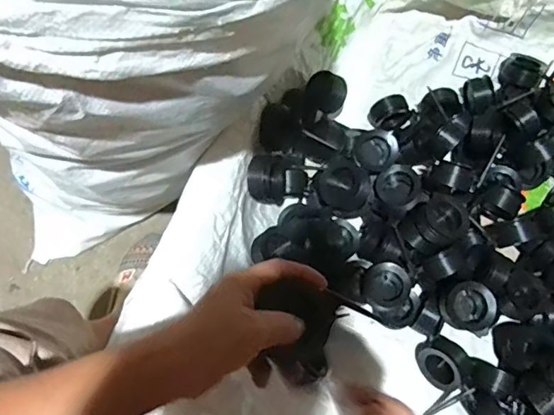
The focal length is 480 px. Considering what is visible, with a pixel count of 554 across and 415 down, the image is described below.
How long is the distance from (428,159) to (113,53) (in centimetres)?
52.8

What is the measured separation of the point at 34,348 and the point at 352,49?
0.644m

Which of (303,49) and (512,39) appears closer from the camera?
(303,49)

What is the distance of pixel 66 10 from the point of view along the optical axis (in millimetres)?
246

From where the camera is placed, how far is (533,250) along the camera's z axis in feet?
2.154

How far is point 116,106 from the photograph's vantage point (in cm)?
32.7

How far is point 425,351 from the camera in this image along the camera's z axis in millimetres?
612

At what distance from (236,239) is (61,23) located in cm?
36.4

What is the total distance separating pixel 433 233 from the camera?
621mm

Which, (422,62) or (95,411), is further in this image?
(422,62)

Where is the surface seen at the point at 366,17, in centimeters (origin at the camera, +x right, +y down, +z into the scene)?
(14.9, -31.7, 80.8)

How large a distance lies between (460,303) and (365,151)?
0.791ft

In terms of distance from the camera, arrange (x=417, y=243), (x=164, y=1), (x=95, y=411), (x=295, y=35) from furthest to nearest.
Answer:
(x=417, y=243) → (x=295, y=35) → (x=95, y=411) → (x=164, y=1)

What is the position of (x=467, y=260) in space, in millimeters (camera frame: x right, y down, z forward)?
(256, 72, 648)

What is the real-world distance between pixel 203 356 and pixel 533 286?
480 mm

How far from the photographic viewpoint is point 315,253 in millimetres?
603

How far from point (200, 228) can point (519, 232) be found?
413mm

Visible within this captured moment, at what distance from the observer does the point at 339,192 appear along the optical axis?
0.645 meters

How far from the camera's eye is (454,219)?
0.615 m

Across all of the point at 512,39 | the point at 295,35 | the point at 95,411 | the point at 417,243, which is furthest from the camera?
the point at 512,39

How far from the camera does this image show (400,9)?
809 millimetres

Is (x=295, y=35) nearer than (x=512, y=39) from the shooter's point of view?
Yes

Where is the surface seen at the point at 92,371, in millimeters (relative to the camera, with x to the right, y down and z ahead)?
(-113, 101, 294)
